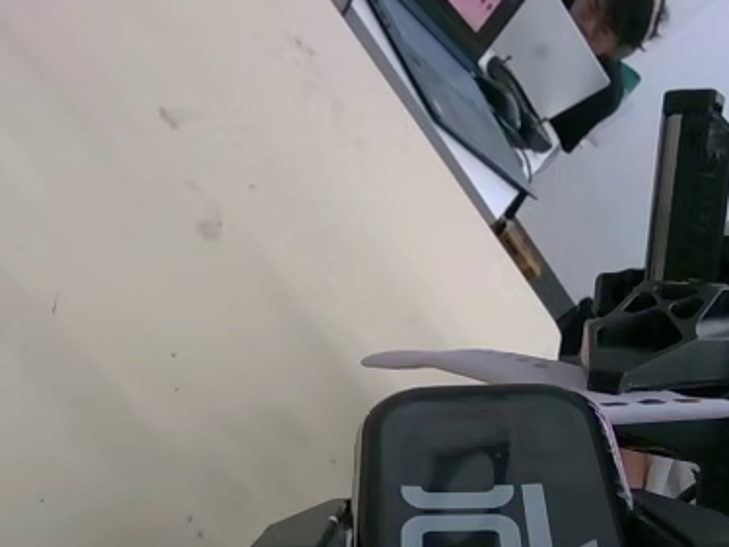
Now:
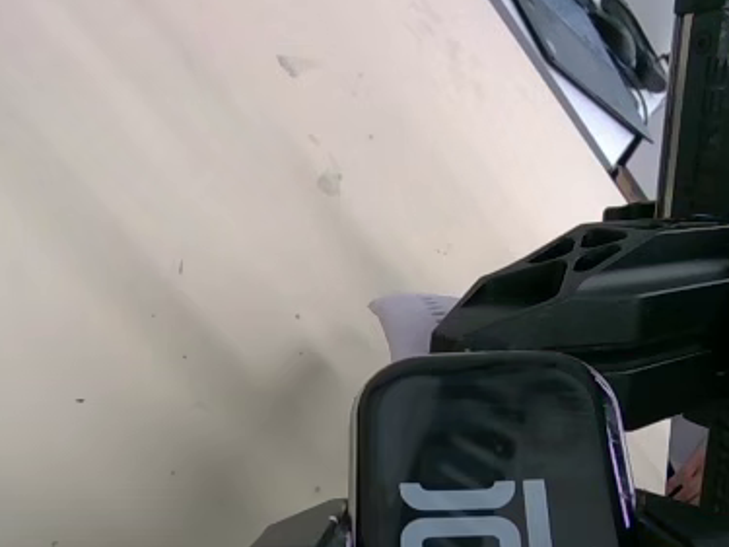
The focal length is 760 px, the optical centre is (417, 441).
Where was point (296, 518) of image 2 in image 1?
on the gripper
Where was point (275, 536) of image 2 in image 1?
on the gripper
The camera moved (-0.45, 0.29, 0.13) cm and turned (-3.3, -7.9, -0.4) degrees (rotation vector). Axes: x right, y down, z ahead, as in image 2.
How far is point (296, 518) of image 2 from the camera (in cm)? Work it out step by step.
In image 1: it moves with the camera, so can't triangulate
Depth ≈ 9.4 cm
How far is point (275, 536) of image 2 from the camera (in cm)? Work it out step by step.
In image 1: it moves with the camera, so can't triangulate
Depth ≈ 8.8 cm
